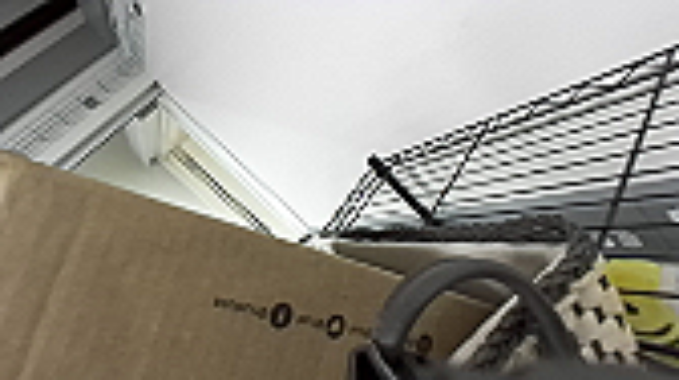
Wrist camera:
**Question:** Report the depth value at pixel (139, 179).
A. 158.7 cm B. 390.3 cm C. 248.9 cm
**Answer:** C

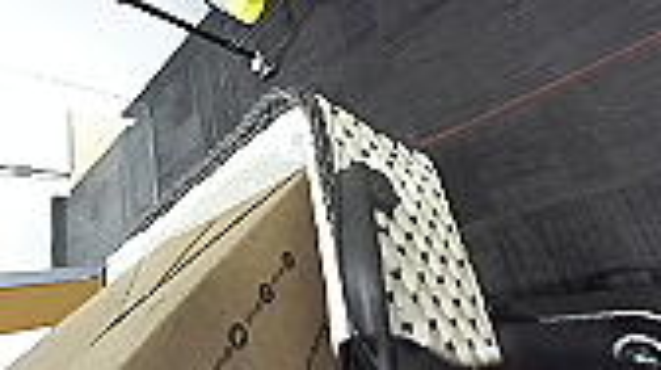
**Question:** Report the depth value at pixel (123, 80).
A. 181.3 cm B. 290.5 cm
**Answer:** A

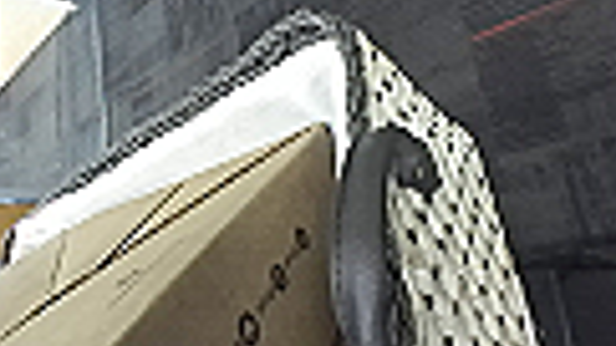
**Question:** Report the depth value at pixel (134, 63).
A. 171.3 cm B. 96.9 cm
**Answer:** A

